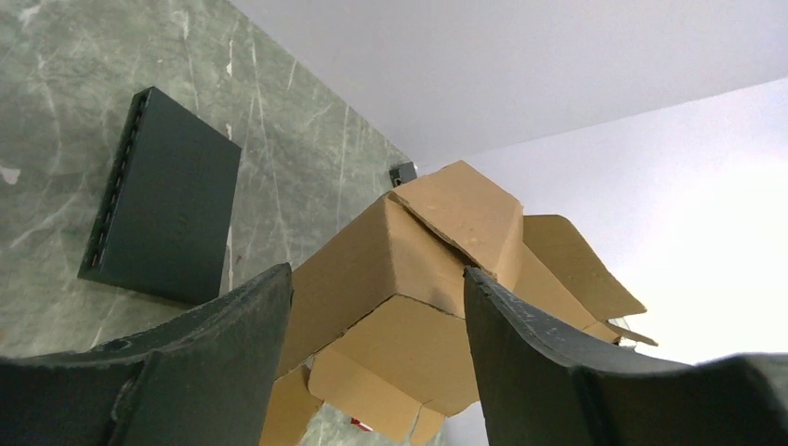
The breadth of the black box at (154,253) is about 3.9 inches.
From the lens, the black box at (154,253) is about 11.8 inches away.
